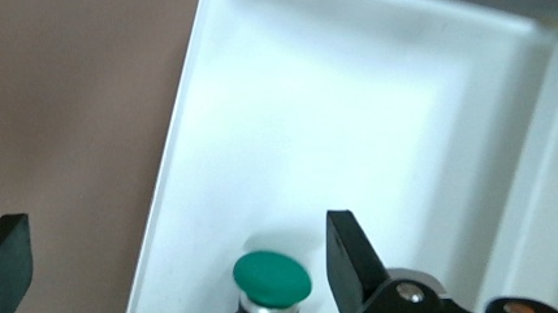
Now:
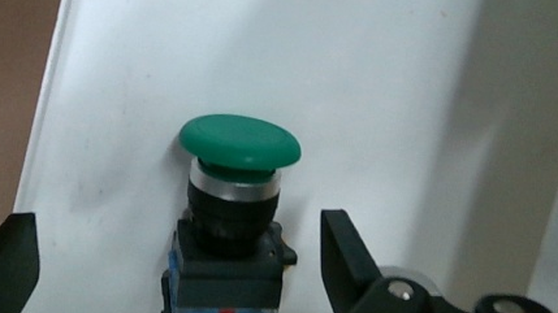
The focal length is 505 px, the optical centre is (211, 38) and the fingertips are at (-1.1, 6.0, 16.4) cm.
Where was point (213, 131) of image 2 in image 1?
[255, 270]
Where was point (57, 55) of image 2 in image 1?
[154, 211]
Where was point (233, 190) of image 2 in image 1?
out of view
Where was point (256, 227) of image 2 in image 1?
out of view
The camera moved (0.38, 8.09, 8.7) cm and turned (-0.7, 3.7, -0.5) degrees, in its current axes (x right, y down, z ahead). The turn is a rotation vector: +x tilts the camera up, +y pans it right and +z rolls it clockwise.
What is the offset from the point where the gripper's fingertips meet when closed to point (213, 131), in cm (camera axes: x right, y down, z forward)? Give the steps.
Same point in image 1: (255, 270)
Lens distortion: small
Without the rotation = (255, 270) rotated by (0.7, -3.7, 0.5) degrees = (220, 262)
Parallax in y = 262 - 131 = 131 px
Pixels from centre = 262 - 38 = 224 px
Depth = (focal length * move down - pixels from centre * move ahead) / parallax = (505 * 8.09 - 224 * 8.7) / 131 = (4085.45 - 1948.8) / 131 = 2136.65 / 131 = 16.3 cm
Right of the camera = (x - centre x) * depth / focal length = (213 - 211) * 16.3 / 505 = 0.1 cm
Down from the camera = (y - centre y) * depth / focal length = (131 - 38) * 16.3 / 505 = 3.0 cm
From the fingertips = (right, down, depth) - fingertips = (0.1, 3.0, 16.3) - (-1.1, 6.0, 16.4) = (1.2, -3.0, -0.1) cm
Would the fingertips close on that exact spot? no
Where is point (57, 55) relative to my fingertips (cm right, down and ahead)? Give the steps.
Same point in image 1: (154, 211)
Lens distortion: small
Without the rotation = (154, 211) rotated by (0.7, -3.7, 0.5) degrees = (119, 205)
Parallax in y = 205 - 55 = 150 px
Pixels from centre = 205 - 38 = 167 px
Depth = (focal length * move down - pixels from centre * move ahead) / parallax = (505 * 8.09 - 167 * 8.7) / 150 = (4085.45 - 1452.9) / 150 = 2632.55 / 150 = 17.6 cm
Right of the camera = (x - centre x) * depth / focal length = (57 - 211) * 17.6 / 505 = -5.4 cm
Down from the camera = (y - centre y) * depth / focal length = (55 - 38) * 17.6 / 505 = 0.6 cm
From the fingertips = (right, down, depth) - fingertips = (-5.4, 0.6, 17.6) - (-1.1, 6.0, 16.4) = (-4.3, -5.4, 1.2) cm
Would the fingertips close on that exact spot? no
